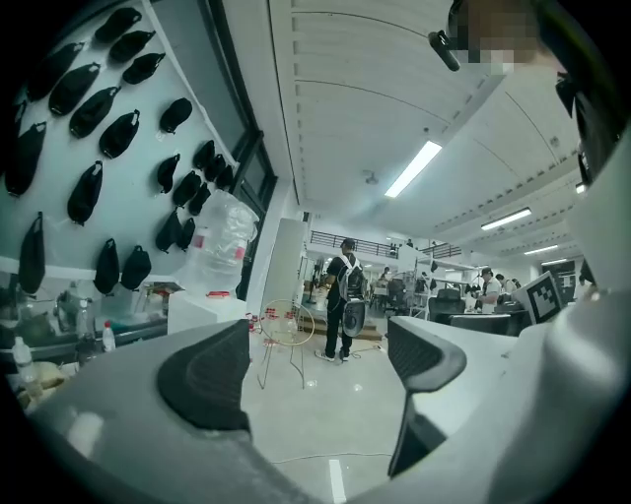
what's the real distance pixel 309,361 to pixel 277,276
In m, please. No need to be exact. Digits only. 1.2
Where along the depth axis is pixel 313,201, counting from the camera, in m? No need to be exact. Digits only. 3.6
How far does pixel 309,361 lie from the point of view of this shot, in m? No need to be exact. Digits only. 1.6
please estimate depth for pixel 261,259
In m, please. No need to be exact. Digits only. 2.1
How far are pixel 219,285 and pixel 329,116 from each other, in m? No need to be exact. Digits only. 2.0
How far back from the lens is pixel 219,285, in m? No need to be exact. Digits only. 0.6
